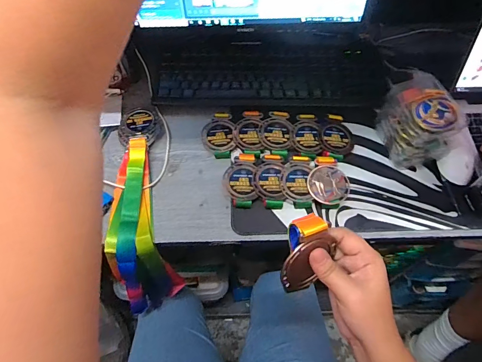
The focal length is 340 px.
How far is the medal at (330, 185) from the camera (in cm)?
53.7
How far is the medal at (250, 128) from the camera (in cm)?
58.7
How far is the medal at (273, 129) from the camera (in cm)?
58.6
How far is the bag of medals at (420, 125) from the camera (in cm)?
54.5
